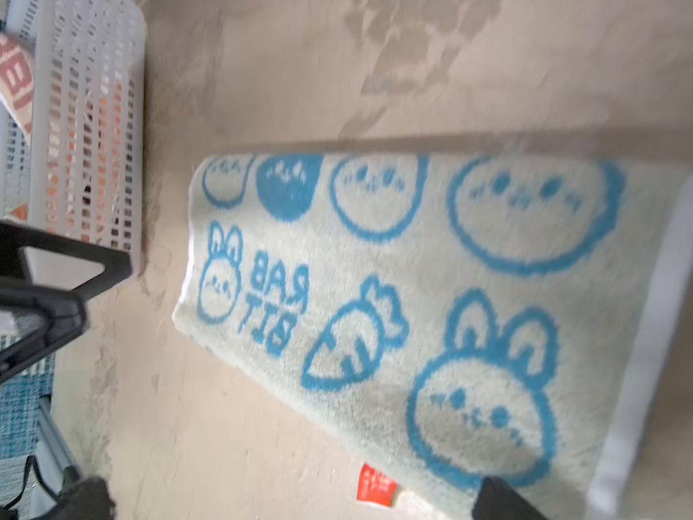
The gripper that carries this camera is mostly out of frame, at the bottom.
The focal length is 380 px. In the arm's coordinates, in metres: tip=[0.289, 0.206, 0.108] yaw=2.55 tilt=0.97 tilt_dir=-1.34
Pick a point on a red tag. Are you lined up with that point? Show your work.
Red tag: pixel (375, 492)
Where the gripper would land if lowered vertically: (437, 442)
Offset right in the picture ≈ -0.039 m
Offset up in the picture ≈ -0.030 m
Picture right, in the arm's axes = (cos(yaw), sin(yaw)) = (cos(2.55), sin(2.55)) = (-0.830, 0.558)
Picture up, in the arm's axes = (-sin(yaw), cos(yaw)) = (-0.558, -0.830)
Move = offset right × picture right + offset up × picture up = -0.039 × (-0.830, 0.558) + (-0.030) × (-0.558, -0.830) = (0.049, 0.003) m
New position = tip + move = (0.289, 0.206) + (0.049, 0.003) = (0.338, 0.209) m
Distance to move = √(0.049² + 0.003²) = 0.049 m
Lined up (within 0.02 m)? 0.049 ≥ 0.02, so no
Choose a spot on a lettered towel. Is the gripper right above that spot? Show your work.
Lettered towel: pixel (447, 299)
Where the gripper would land if lowered vertically: (437, 442)
Offset right in the picture ≈ 0.007 m
Offset up in the picture ≈ 0.052 m
Picture right, in the arm's axes = (cos(yaw), sin(yaw)) = (cos(2.55), sin(2.55)) = (-0.830, 0.558)
Picture up, in the arm's axes = (-sin(yaw), cos(yaw)) = (-0.558, -0.830)
Move = offset right × picture right + offset up × picture up = 0.007 × (-0.830, 0.558) + 0.052 × (-0.558, -0.830) = (-0.035, -0.039) m
New position = tip + move = (0.289, 0.206) + (-0.035, -0.039) = (0.254, 0.167) m
Distance to move = √((-0.035)² + (-0.039)²) = 0.052 m
Lined up (within 0.02 m)? 0.052 ≥ 0.02, so no
